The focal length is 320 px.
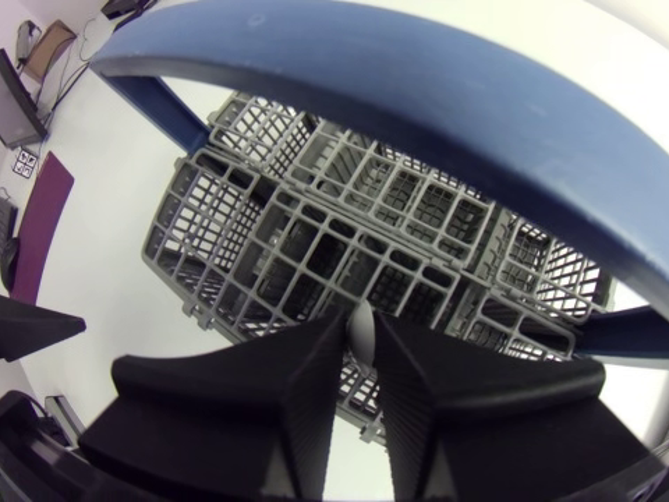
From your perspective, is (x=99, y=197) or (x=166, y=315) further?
(x=99, y=197)

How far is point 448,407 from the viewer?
3.7 centimetres

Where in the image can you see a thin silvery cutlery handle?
(364, 339)

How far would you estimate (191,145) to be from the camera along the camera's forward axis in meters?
0.152

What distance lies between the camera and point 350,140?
0.470 ft

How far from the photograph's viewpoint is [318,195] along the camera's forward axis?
135 millimetres

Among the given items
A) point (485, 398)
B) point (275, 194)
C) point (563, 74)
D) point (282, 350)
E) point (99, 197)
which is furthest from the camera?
point (99, 197)

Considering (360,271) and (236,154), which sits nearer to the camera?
(360,271)

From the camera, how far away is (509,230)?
12.1cm

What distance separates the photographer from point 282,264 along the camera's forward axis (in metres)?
0.141

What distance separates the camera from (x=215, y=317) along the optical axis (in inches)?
5.42

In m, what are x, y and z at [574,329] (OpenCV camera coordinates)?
(0.095, 0.033, 0.097)

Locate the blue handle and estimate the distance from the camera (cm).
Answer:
[460,126], 2.6 cm

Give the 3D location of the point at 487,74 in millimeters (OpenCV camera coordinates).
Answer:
(15, -18, 26)

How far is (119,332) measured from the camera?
303mm

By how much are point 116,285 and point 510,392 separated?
40.3 centimetres

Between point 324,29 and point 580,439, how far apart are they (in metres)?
0.065

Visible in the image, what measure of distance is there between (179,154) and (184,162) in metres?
0.206
